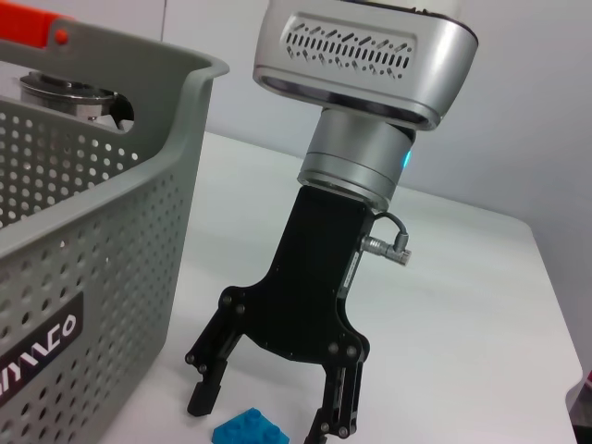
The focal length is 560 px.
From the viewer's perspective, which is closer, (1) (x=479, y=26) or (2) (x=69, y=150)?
(2) (x=69, y=150)

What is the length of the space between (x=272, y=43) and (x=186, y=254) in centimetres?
28.4

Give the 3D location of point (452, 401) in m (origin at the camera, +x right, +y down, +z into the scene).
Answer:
(0.115, 0.124, 0.400)

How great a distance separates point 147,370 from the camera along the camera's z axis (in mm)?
345

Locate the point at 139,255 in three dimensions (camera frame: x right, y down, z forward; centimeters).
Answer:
(-7.3, 1.5, 27.4)

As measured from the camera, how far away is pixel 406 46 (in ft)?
0.818

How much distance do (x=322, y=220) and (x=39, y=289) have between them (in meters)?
0.145

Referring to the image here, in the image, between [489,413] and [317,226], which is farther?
[489,413]

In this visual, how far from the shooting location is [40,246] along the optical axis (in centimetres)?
18.9

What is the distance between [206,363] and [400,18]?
0.679 ft

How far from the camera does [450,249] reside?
2.164 feet

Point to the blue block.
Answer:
[248,431]

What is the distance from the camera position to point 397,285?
0.545 meters

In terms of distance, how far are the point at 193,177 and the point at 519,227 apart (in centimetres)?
59.7

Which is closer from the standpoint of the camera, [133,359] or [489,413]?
[133,359]

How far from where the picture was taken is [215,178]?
2.325 feet

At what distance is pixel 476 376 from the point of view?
43.4cm

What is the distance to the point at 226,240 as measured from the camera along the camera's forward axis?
21.77 inches
